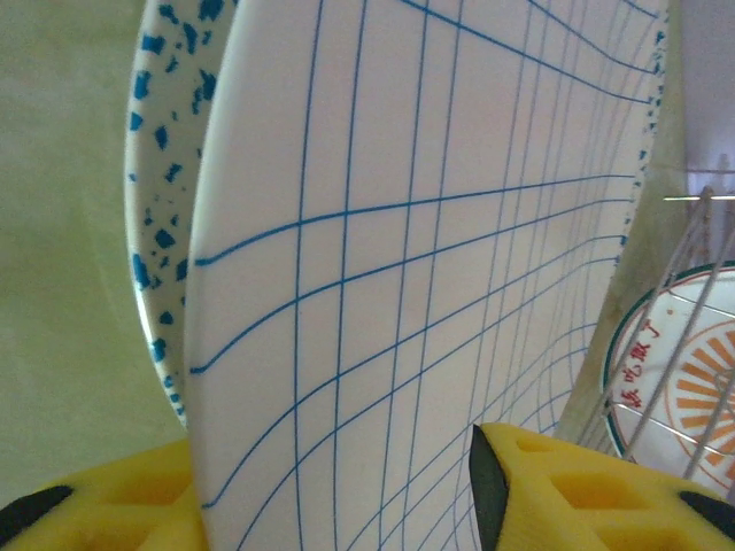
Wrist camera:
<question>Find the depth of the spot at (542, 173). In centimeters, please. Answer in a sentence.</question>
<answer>The range from the camera to the spot at (542, 173) is 16.8 cm.</answer>
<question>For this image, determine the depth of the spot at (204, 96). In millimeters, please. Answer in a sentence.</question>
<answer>From the lens, the spot at (204, 96) is about 85 mm away.</answer>
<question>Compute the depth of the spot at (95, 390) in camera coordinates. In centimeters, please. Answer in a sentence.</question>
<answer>The camera is separated from the spot at (95, 390) by 10.3 cm.</answer>
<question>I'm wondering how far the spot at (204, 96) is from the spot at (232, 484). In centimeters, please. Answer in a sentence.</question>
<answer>Taking depth into account, the spot at (232, 484) and the spot at (204, 96) are 6.9 cm apart.</answer>
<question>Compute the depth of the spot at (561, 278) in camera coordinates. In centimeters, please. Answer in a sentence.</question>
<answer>The z-distance from the camera to the spot at (561, 278) is 20.7 cm.</answer>
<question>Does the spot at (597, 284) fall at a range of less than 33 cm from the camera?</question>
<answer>yep</answer>
